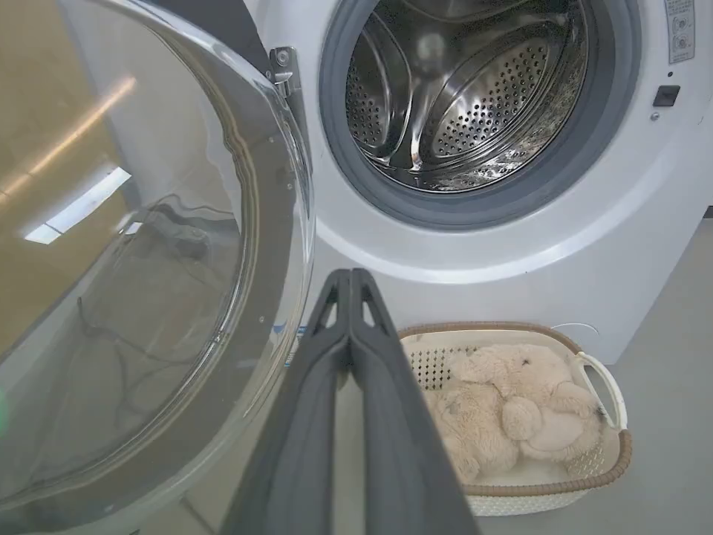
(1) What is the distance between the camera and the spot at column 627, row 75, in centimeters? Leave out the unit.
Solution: 36.0
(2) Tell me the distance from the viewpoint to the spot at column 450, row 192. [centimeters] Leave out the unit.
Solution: 50.6
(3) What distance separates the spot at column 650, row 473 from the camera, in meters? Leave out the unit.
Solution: 0.521
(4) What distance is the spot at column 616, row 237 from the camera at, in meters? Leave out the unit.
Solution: 0.467
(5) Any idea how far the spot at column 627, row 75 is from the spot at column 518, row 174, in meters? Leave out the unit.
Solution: 0.159
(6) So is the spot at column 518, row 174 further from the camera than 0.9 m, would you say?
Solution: no
